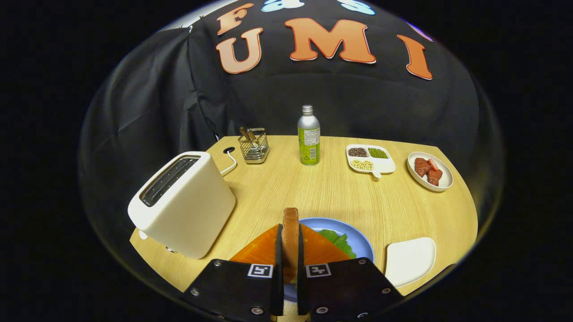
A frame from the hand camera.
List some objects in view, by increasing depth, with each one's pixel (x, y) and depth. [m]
white toaster: [186, 205]; 0.181 m
blue plate: [359, 244]; 0.208 m
green lettuce leaf: [340, 242]; 0.220 m
green bottle: [308, 126]; 0.376 m
white divided plate: [381, 166]; 0.392 m
metal wire basket: [255, 150]; 0.461 m

